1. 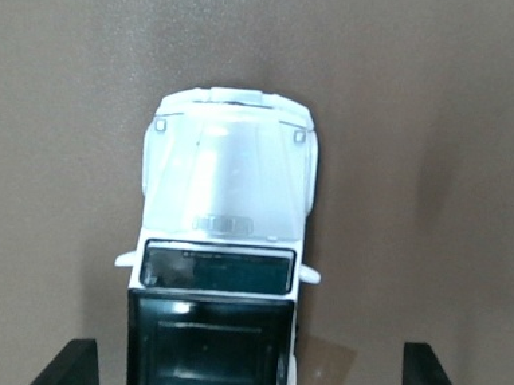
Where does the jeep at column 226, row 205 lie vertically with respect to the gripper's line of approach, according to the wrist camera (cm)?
5.1 cm up.
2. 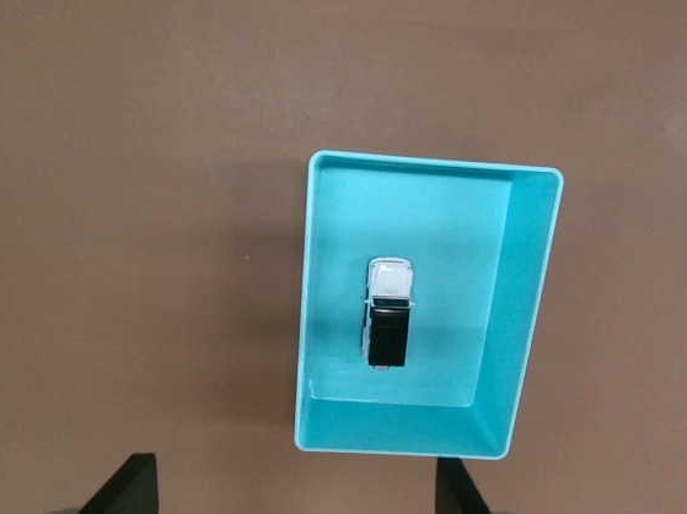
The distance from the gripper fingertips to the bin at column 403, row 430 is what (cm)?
The gap is 43.0 cm.
